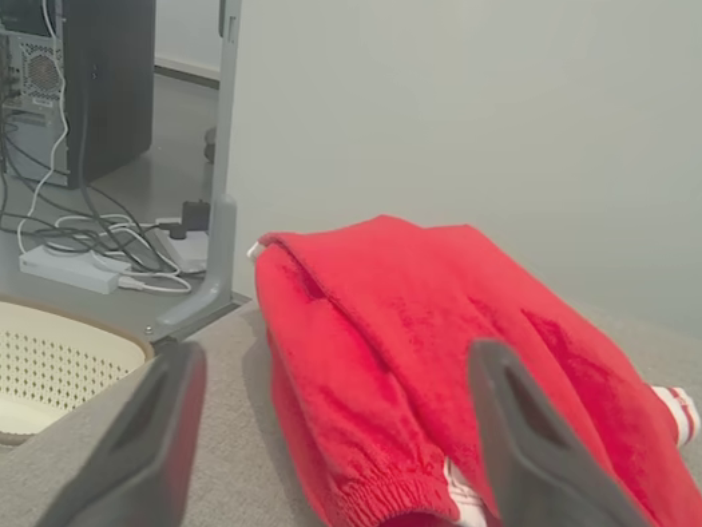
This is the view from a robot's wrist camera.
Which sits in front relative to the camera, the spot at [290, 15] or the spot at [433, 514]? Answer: the spot at [433, 514]
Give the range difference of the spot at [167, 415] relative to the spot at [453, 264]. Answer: -28.0cm
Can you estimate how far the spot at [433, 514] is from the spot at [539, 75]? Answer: 65.7cm
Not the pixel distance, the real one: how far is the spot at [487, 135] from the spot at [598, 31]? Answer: 16.6cm
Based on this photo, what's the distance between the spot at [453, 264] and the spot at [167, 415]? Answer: 29.3cm
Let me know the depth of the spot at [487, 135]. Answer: 82.8cm
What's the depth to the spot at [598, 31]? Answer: 75.0cm
